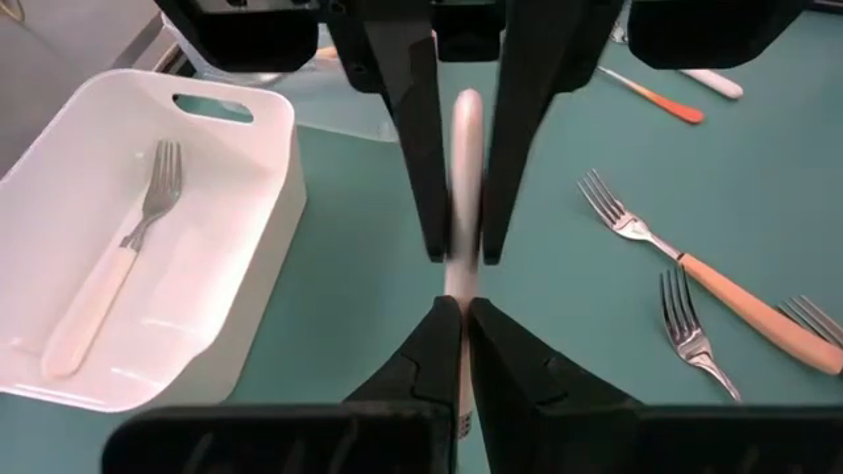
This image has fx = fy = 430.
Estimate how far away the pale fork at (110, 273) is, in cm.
26.9
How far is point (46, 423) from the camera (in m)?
0.23
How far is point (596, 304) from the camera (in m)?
0.29
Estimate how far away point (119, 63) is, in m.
1.58
